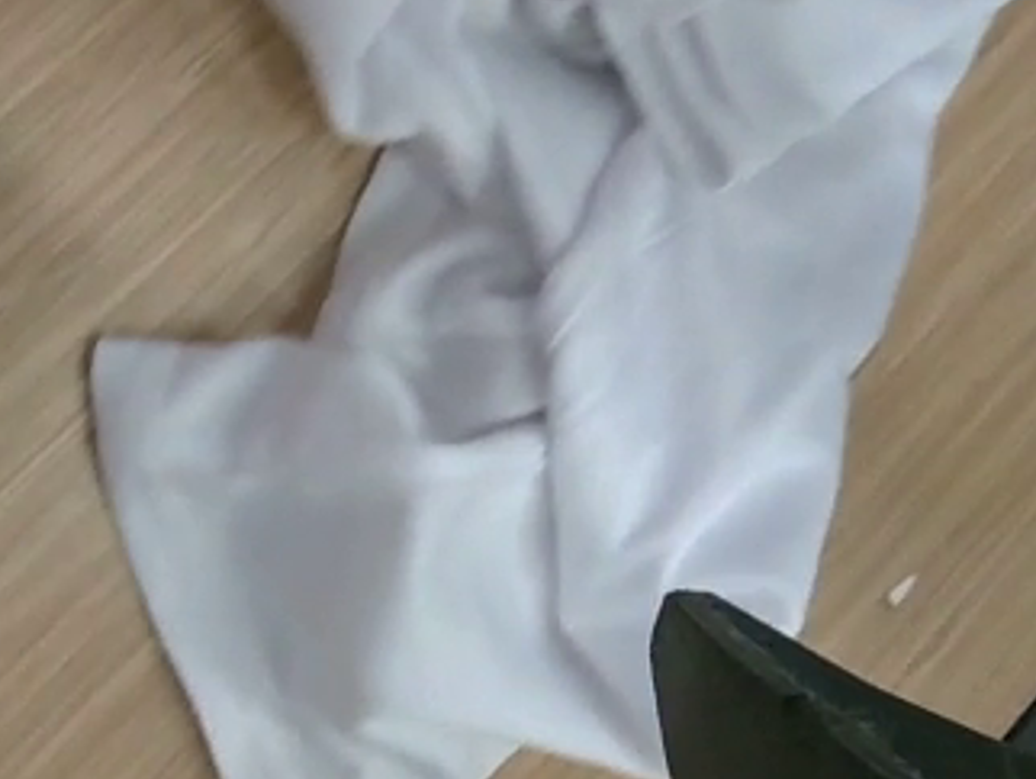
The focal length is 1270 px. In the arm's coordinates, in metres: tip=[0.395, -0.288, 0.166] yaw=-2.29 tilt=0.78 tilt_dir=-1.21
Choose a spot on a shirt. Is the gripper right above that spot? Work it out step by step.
Shirt: at (580, 281)
Going straight down, the gripper lands at: (53, 406)
Gap right in the image ≈ 0.100 m
Gap up in the image ≈ 0.028 m
Image right, in the arm's axes = (cos(yaw), sin(yaw)) = (cos(-2.29), sin(-2.29)) = (-0.659, -0.752)
Image up, in the arm's axes = (-sin(yaw), cos(yaw)) = (0.752, -0.659)
Move = gap right · image right + gap up · image up = 0.100 · (-0.659, -0.752) + 0.028 · (0.752, -0.659) = (-0.045, -0.094) m
Goal = tip + move = (0.395, -0.288) + (-0.045, -0.094) = (0.350, -0.382) m
Length of the move = √((-0.045)² + (-0.094)²) = 0.104 m
Lined up (within 0.02 m)? 0.104 ≥ 0.02, so no
